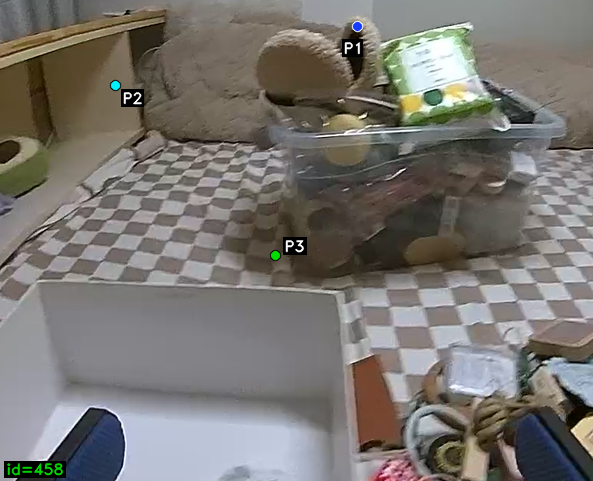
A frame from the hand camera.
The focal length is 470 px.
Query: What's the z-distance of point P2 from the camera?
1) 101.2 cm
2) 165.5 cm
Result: 1
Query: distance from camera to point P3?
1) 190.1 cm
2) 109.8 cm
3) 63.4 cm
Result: 3
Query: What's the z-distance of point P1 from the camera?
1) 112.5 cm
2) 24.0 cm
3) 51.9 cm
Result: 3
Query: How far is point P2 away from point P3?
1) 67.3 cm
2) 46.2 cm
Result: 1
